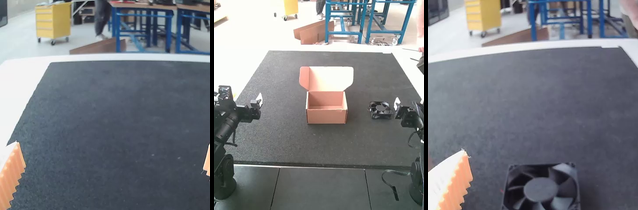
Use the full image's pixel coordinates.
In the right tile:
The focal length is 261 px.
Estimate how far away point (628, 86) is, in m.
0.623
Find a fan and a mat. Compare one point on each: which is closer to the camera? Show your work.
Fan: at (541, 190), depth ≈ 30.3 cm
Mat: at (547, 94), depth ≈ 60.4 cm
Depths: 30.3 < 60.4
Closer: fan
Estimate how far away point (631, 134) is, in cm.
45.0
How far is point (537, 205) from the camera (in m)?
0.286
